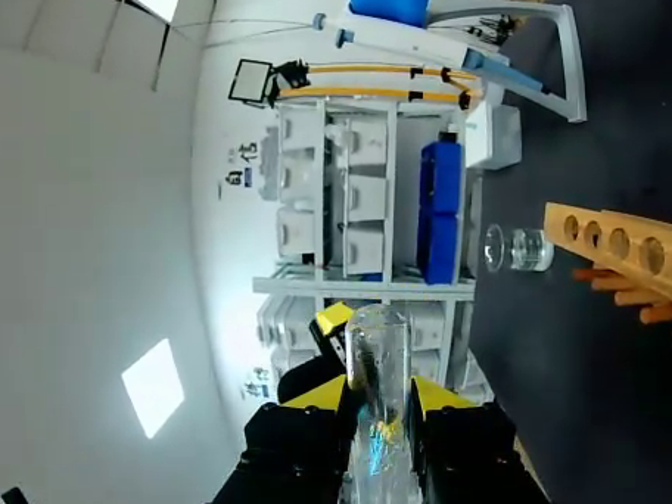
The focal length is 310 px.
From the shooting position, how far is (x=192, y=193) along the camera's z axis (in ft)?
8.32

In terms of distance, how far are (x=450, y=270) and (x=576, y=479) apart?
5.313ft

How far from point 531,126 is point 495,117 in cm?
6.3

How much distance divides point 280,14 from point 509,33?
1894mm

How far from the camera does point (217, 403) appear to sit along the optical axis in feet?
9.42

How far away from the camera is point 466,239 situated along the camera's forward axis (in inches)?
80.27

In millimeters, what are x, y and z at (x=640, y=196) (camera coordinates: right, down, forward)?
(263, -55, 171)

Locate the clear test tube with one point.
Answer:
[378, 482]

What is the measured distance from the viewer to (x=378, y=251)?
1821 mm

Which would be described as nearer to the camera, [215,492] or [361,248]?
[361,248]

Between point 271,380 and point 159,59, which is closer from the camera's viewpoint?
point 159,59

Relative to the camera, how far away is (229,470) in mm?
2848

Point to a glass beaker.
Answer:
(519, 249)

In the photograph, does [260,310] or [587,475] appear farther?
[260,310]

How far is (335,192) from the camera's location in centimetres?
220.5

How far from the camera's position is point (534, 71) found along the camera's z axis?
0.35 metres

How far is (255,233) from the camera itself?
8.216ft

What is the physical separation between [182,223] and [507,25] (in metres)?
3.09

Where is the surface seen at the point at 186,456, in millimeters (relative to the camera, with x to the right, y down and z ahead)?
(-1467, 1821, 2172)
